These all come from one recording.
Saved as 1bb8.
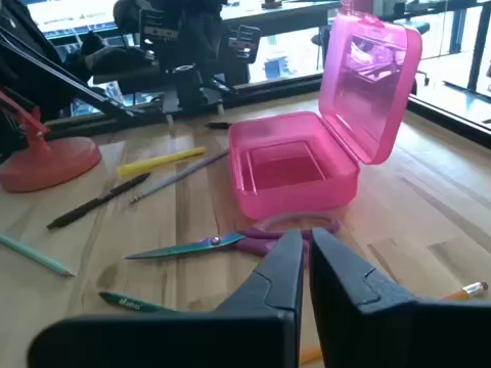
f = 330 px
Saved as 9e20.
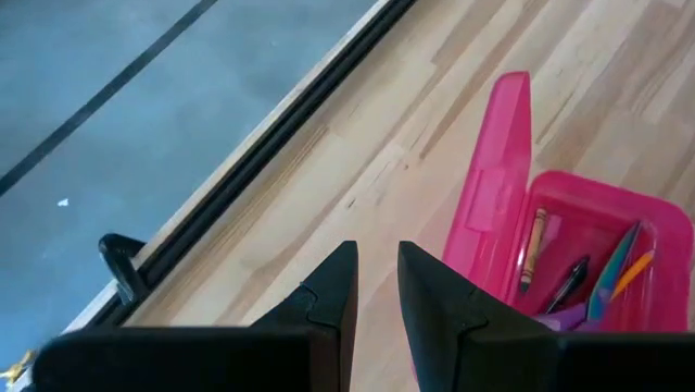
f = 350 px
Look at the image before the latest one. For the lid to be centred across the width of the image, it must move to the left.
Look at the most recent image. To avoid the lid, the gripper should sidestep left.
